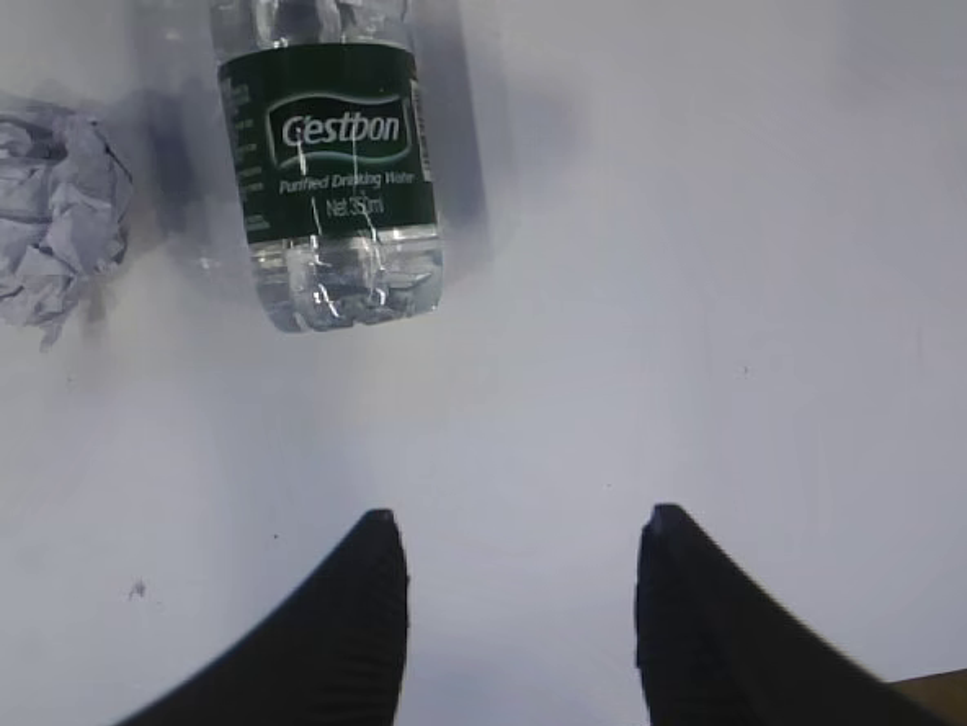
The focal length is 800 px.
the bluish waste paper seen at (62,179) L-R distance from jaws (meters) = 0.133 to the left
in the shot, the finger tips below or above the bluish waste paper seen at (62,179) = below
